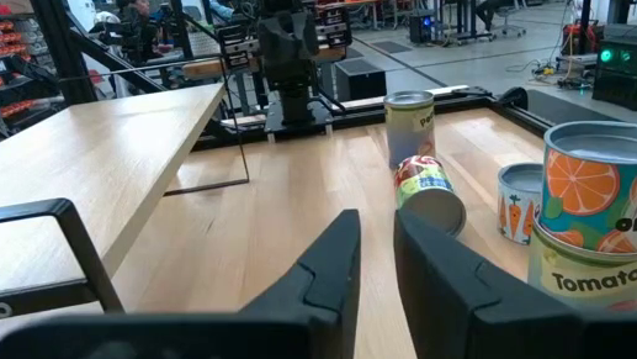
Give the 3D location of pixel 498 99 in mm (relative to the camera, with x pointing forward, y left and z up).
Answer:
(714, -331, 148)

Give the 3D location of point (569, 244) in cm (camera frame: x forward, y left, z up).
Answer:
(20.9, -13.6, -3.5)

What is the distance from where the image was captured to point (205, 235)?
0.474 metres

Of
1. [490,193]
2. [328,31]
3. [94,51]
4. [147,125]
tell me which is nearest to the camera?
[147,125]

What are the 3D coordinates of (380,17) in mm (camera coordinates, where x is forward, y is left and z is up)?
(4734, -745, 1949)

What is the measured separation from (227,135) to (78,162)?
449 mm

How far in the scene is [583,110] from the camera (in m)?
2.684

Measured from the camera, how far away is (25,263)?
183 millimetres

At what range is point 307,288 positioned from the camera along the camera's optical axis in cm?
6.5

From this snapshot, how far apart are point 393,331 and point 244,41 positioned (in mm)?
432

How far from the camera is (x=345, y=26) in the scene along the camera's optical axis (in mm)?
604

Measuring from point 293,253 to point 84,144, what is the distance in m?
0.211

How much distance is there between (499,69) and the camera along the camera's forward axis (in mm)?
3295

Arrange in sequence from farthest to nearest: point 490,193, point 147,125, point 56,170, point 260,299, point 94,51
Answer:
1. point 94,51
2. point 490,193
3. point 147,125
4. point 56,170
5. point 260,299

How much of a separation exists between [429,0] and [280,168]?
464.9cm

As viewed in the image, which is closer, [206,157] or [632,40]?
[206,157]

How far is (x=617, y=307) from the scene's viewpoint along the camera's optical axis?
0.211 m

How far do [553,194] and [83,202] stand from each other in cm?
26.3

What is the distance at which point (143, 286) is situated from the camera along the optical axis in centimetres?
40.1

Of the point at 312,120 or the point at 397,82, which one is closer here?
the point at 312,120

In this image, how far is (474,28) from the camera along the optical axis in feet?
14.583

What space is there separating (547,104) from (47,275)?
10.743 ft

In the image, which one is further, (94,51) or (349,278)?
(94,51)
